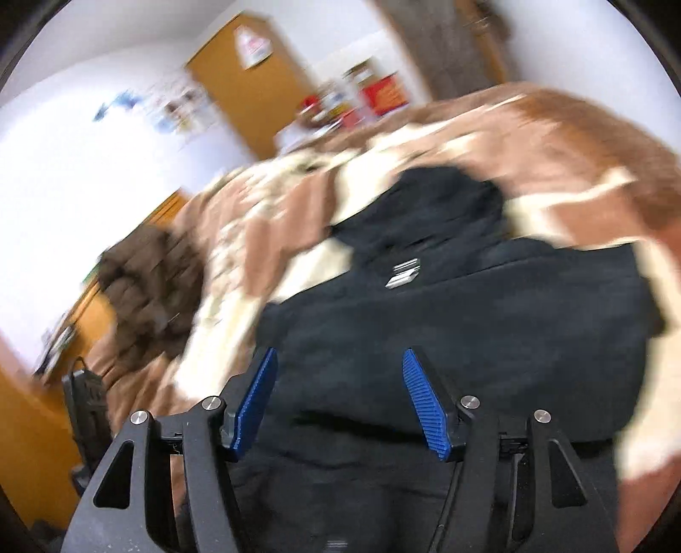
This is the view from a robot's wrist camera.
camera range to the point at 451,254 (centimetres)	30
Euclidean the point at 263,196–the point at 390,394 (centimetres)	68
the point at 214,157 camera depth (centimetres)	193
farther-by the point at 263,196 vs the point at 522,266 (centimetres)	50
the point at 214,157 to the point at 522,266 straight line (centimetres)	241
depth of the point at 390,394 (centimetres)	20
